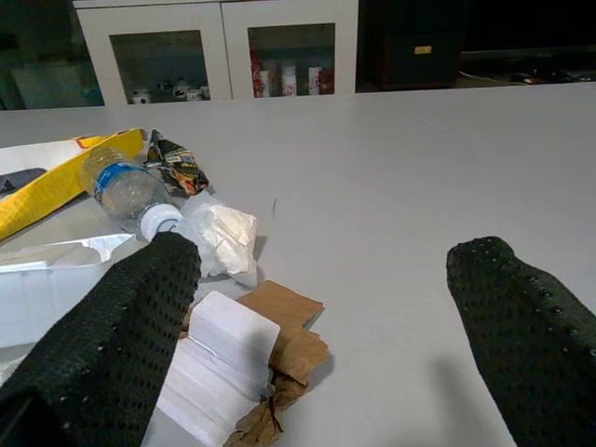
1. Quick one: depth of the plastic bottle seen at x=126, y=190?
It's about 29.0 cm away.
2. Determine whether the surface at x=127, y=39 is located at a distance greater than 130 cm from the camera. (yes/no)
No.
3. between the surface at x=367, y=374 and the surface at x=88, y=309 which is further from camera
the surface at x=367, y=374
4. Please tell me the depth of the surface at x=459, y=130 as seen from the camera.
About 48.7 cm.
5. depth of the surface at x=229, y=70
Approximately 105.7 cm.
6. Distance of the surface at x=322, y=398 from the lens?
It's roughly 17.1 cm from the lens.
7. Let me know whether the surface at x=279, y=237 is farther from the camera than 50 cm. (yes/no)
No.
